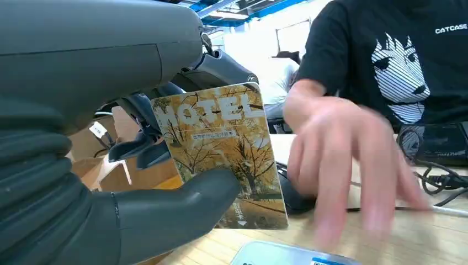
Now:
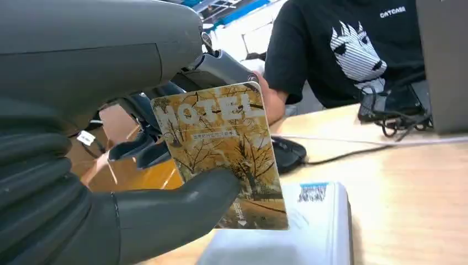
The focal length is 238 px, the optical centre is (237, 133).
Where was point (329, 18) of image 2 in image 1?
[376, 27]
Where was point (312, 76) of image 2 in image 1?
[348, 87]
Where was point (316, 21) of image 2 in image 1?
[360, 29]
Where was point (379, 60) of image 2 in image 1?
[423, 84]
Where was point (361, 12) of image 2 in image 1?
[414, 25]
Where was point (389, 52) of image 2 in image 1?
[440, 75]
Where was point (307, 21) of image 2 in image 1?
[350, 28]
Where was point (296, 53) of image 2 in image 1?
[331, 61]
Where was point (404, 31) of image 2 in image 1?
[461, 53]
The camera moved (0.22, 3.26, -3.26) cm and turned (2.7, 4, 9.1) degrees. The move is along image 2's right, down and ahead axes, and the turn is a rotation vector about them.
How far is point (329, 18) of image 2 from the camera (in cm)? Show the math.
Same point in image 1: (376, 27)
Lens distortion: small
With the camera's turn undone = (376, 27) rotated by (-2.7, -4, -9.1) degrees = (336, 25)
Shift in x = 336 - 329 = 7 px, too small to triangulate
Estimated depth ≈ 58.0 cm
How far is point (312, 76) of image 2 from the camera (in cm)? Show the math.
Same point in image 1: (348, 87)
Lens distortion: small
With the camera's turn undone = (348, 87) rotated by (-2.7, -4, -9.1) degrees = (320, 85)
Shift in y = 85 - 76 = 9 px, too small to triangulate
Estimated depth ≈ 65.9 cm
